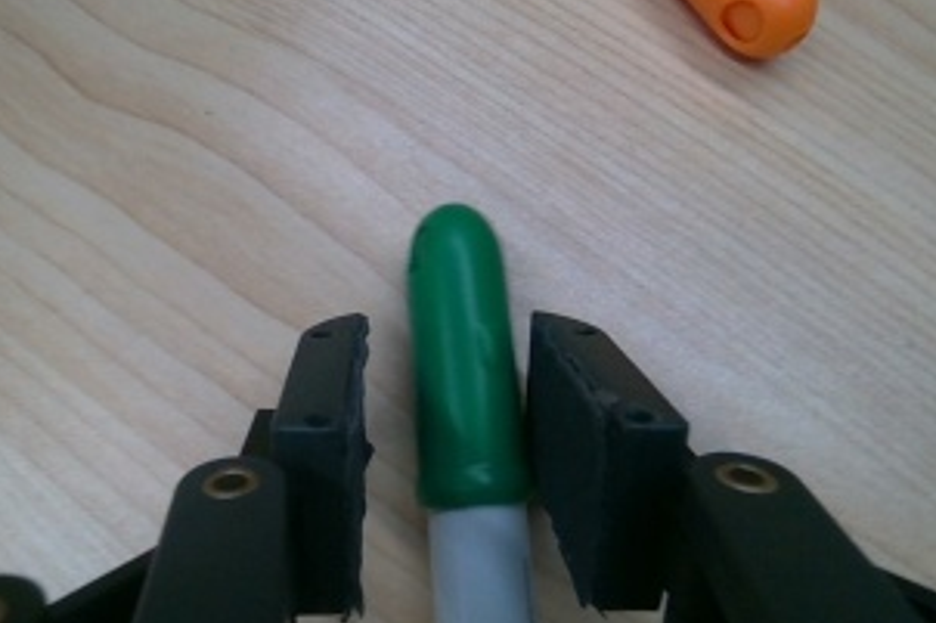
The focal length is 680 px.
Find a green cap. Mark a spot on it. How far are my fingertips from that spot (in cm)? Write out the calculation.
Where the fingertips would meet: at (442, 361), depth ≈ 11.2 cm
Green cap: at (466, 376), depth ≈ 8.7 cm
Ahead = object depth − fingertip depth = 8.7 − 11.2 = -2.5 cm
Right of the fingertips ≈ 0.1 cm
Down from the fingertips ≈ 0.0 cm
Straight-line distance = √(ahead² + right² + down²) = √((-2.5)² + 0.1² + 0.0²) = 2.5 cm
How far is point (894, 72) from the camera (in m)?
0.129
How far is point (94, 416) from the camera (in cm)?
11.4
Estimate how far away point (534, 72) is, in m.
0.130
